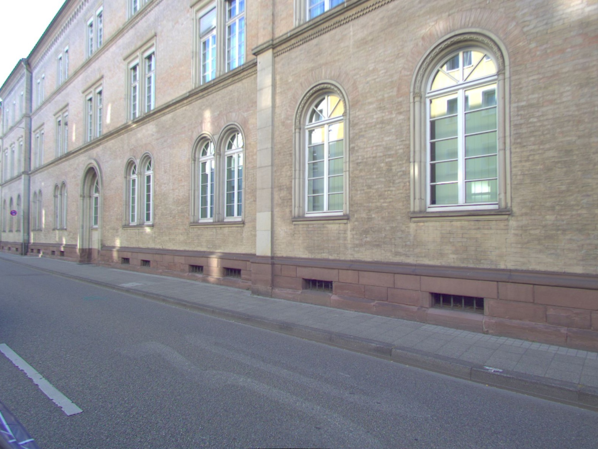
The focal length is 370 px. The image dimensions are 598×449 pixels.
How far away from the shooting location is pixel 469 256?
5.87m

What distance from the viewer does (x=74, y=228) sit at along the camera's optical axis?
790 inches

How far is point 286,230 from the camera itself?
8.56 metres

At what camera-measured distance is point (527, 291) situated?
17.2ft

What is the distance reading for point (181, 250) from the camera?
40.4 ft

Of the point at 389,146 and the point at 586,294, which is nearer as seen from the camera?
the point at 586,294

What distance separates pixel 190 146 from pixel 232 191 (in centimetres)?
226

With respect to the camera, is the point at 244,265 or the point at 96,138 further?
the point at 96,138

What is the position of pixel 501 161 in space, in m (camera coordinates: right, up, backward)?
(3.07, 0.93, -5.70)

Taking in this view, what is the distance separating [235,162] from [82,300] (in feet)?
17.3

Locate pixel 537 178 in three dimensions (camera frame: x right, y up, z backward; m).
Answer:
(3.32, 0.62, -5.25)

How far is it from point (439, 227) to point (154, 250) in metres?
10.7

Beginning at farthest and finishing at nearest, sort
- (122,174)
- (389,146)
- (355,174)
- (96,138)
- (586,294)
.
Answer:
(96,138), (122,174), (355,174), (389,146), (586,294)

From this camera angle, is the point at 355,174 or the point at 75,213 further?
the point at 75,213

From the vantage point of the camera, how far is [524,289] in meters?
5.27

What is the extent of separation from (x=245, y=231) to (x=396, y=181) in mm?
4690

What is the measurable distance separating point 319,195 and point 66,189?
19.0 metres

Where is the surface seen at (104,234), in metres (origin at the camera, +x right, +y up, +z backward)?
(-8.95, -0.46, -16.98)

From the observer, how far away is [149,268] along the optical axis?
45.2 feet

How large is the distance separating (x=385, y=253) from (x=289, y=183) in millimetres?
2848

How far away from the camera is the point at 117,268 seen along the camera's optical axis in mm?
15533

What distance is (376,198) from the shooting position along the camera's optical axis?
23.0ft

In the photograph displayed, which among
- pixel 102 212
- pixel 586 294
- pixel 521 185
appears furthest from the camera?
pixel 102 212
